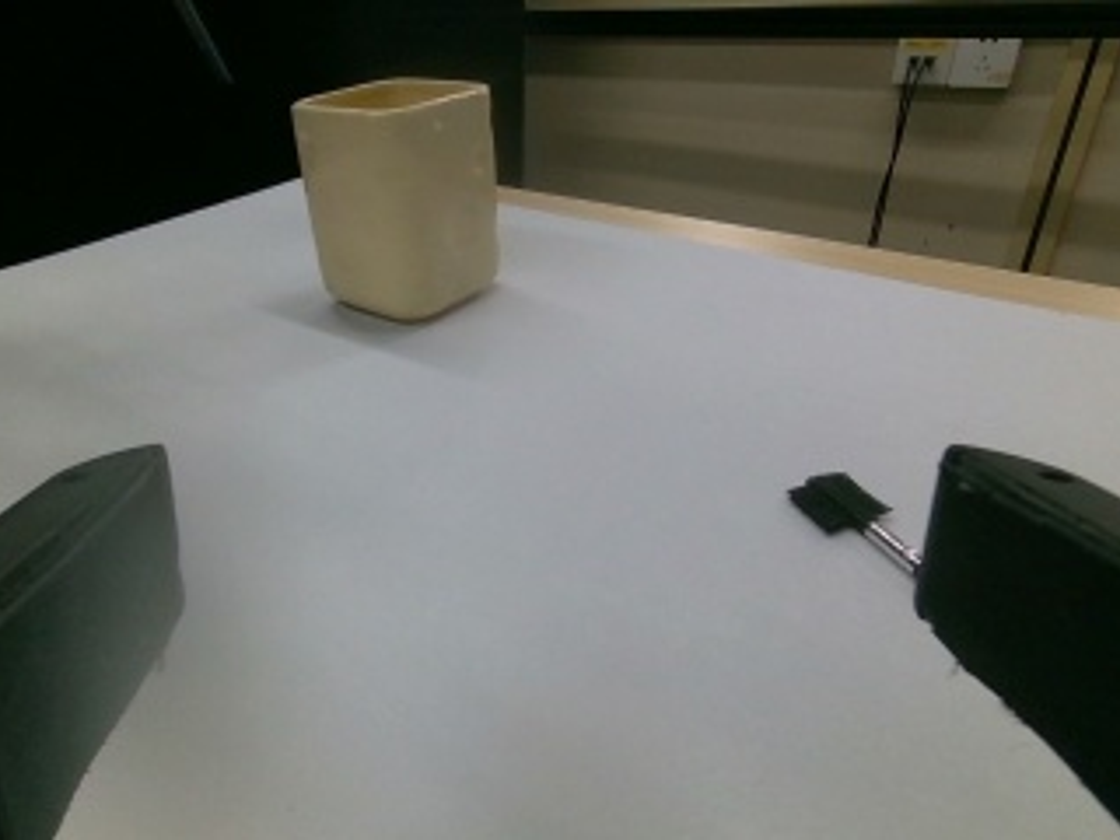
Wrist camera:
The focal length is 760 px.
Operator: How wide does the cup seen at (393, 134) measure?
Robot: Approximately 9.8 centimetres
